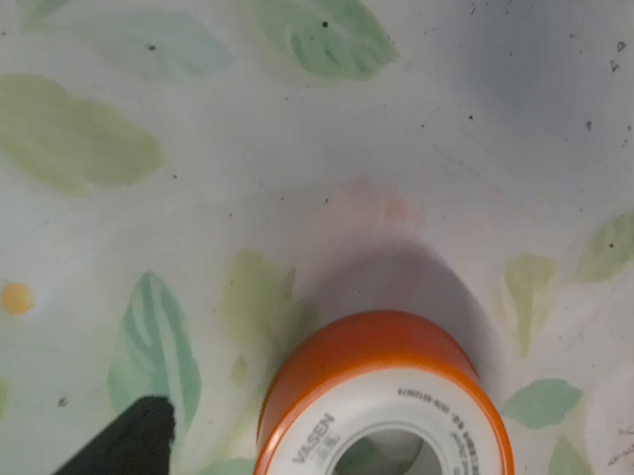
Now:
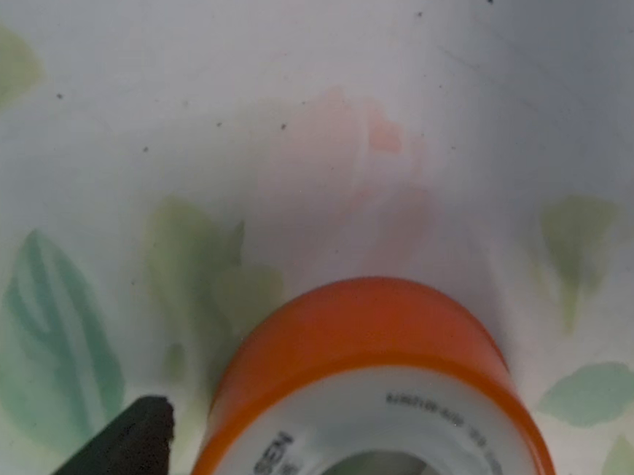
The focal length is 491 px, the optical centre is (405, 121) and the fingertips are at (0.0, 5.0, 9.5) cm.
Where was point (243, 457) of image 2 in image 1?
[300, 431]
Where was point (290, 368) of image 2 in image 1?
[332, 369]
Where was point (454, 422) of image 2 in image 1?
[443, 410]
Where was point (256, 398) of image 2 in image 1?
[308, 390]
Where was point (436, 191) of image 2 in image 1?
[431, 248]
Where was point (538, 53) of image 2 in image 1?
[503, 153]
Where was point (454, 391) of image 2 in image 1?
[444, 388]
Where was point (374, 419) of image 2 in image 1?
[389, 406]
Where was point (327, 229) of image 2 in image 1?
[353, 274]
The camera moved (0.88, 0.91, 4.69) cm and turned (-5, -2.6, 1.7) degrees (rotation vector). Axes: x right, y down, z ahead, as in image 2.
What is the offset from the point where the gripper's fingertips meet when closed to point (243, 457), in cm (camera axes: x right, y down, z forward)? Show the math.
Match in image 1: (300, 431)
Lens distortion: small
With the camera's turn undone = (300, 431) rotated by (5, 2.6, -1.7) degrees = (336, 374)
Parallax in x = 336 - 243 = 93 px
Pixels from centre = 336 - 405 = -69 px
Depth = (focal length · move right - pixels from centre · move ahead) / parallax = (491 · 0.88 - (-69) · 4.69) / 93 = (432.08 - (-323.61)) / 93 = 755.69 / 93 = 8.1 cm
Right of the camera ≈ -2.7 cm
Down from the camera ≈ 5.2 cm
Offset = (right, down, depth) - fingertips = (-2.7, 5.2, 8.1) - (0.0, 5.0, 9.5) = (-2.7, 0.2, -1.4) cm
If I closed now, would that point be between the fingertips? maybe
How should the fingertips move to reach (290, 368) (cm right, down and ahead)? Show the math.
Match in image 1: (332, 369)
Lens distortion: small
With the camera's turn undone = (332, 369) rotated by (5, 2.6, -1.7) degrees = (363, 318)
Parallax in x = 363 - 290 = 73 px
Pixels from centre = 363 - 405 = -42 px
Depth = (focal length · move right - pixels from centre · move ahead) / parallax = (491 · 0.88 - (-42) · 4.69) / 73 = (432.08 - (-196.98)) / 73 = 629.06 / 73 = 8.6 cm
Right of the camera ≈ -2.0 cm
Down from the camera ≈ 4.0 cm
Offset = (right, down, depth) - fingertips = (-2.0, 4.0, 8.6) - (0.0, 5.0, 9.5) = (-2.0, -1.0, -0.9) cm
If I closed now, would that point be between the fingertips? maybe
